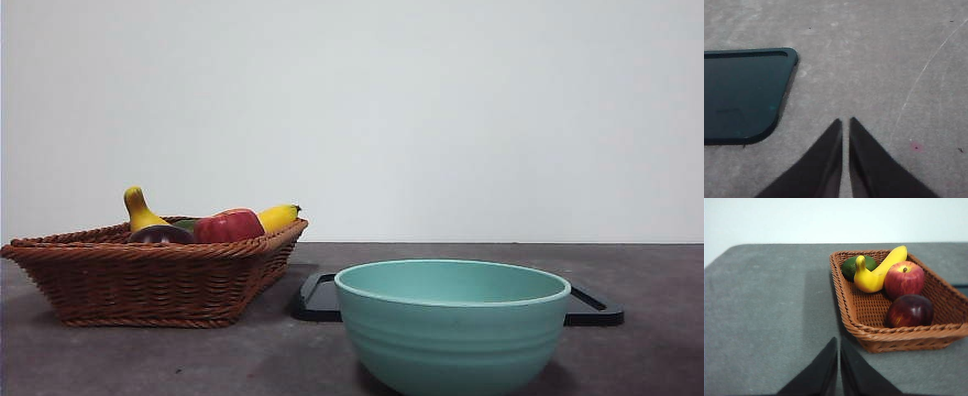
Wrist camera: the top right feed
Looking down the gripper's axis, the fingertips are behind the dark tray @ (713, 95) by 18.7 centimetres.
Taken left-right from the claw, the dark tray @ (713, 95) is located 15.1 centimetres left.
